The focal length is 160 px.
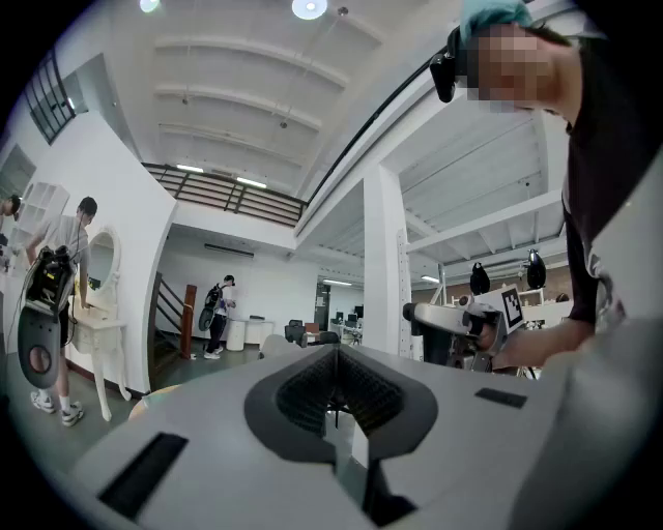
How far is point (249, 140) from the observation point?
13.753 feet

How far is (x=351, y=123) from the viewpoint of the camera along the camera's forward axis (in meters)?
3.047

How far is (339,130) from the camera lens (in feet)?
9.662

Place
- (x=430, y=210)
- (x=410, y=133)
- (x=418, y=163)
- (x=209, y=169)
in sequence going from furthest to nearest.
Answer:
(x=209, y=169)
(x=430, y=210)
(x=418, y=163)
(x=410, y=133)

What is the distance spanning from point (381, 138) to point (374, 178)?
1.565ft

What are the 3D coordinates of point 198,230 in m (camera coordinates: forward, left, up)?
(2.497, 2.676, 0.705)

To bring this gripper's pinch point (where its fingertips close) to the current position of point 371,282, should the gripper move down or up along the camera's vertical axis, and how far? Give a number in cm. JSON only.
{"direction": "down", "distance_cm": 5.9}

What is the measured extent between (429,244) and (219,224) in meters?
3.425

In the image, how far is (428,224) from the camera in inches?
94.27

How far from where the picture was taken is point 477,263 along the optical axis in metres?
1.004

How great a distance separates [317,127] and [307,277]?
4.735 m

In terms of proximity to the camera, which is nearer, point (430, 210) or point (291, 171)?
point (430, 210)

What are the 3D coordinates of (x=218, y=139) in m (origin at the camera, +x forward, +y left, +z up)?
(3.767, 3.985, 4.388)

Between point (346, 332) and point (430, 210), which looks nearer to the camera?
point (430, 210)

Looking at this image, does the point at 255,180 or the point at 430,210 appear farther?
the point at 255,180

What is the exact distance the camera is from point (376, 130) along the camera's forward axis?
111.6cm

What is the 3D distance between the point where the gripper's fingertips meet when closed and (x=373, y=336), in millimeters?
945

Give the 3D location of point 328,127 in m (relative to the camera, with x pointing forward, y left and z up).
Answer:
(3.265, 0.116, 3.575)

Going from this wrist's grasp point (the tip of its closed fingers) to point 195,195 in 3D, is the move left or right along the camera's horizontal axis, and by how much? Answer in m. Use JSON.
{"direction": "left", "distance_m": 2.977}

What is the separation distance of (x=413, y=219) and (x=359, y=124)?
2.977m

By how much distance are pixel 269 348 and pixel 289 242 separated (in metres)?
2.197

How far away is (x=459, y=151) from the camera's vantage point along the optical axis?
42.98 inches

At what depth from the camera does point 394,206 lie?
3.743ft

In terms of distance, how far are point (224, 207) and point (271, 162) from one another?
3.566 meters

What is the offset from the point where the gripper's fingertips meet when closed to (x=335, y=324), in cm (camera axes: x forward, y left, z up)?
(600.6, -6.2, -234.1)

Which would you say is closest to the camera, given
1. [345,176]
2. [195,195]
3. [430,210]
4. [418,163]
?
[418,163]

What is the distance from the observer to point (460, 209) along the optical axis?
6.255 feet
